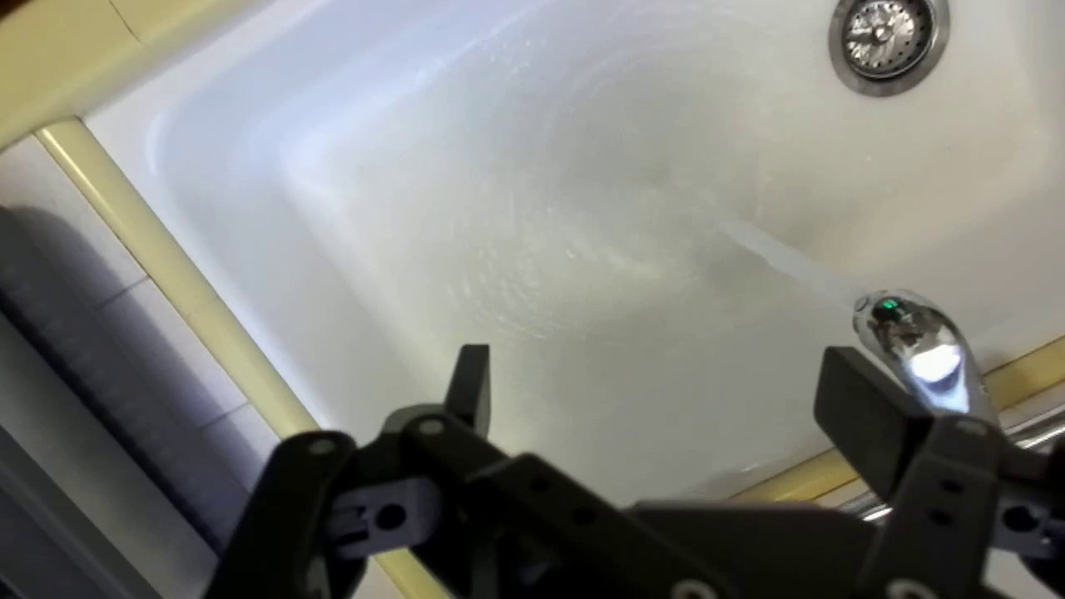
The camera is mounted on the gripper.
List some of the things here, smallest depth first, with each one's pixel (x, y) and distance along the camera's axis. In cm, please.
chrome faucet: [921, 346], 23.4 cm
metal sink drain strainer: [878, 47], 54.5 cm
white sink: [376, 191], 57.0 cm

